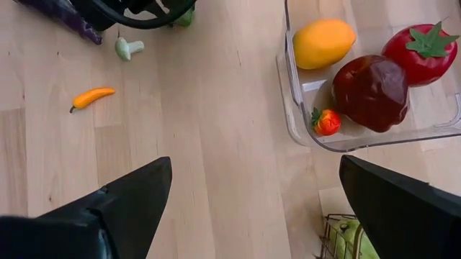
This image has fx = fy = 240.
If this photo were rotated 180 degrees, which would then sit nearer the top edge, the dark red apple located at (371, 89) or the yellow-orange fruit located at (323, 42)?
Answer:
The dark red apple
If this photo were rotated 90 degrees clockwise, would the tiny red fruit located at (325, 121) be above or below the tomato located at (425, 49)?
Answer:
Above
Seen from the camera, does reaching the tiny red fruit located at (325, 121) from its left put the hand between the tomato located at (425, 49) and the tiny red fruit located at (325, 121)?
Answer:
No
